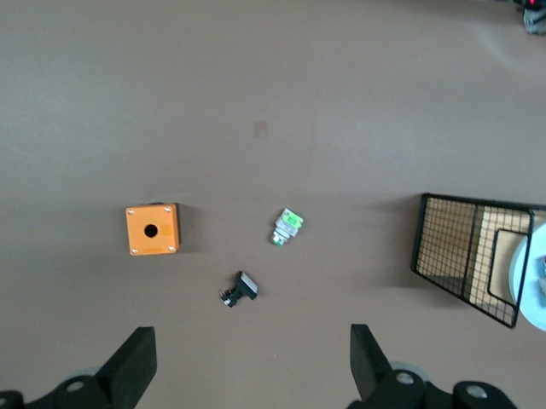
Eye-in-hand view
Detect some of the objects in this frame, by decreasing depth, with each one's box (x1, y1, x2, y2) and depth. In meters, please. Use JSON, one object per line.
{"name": "green and white switch", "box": [270, 209, 304, 246], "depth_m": 0.588}
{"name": "orange box", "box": [125, 204, 180, 256], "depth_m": 0.533}
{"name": "black wire basket", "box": [411, 193, 546, 328], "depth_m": 0.516}

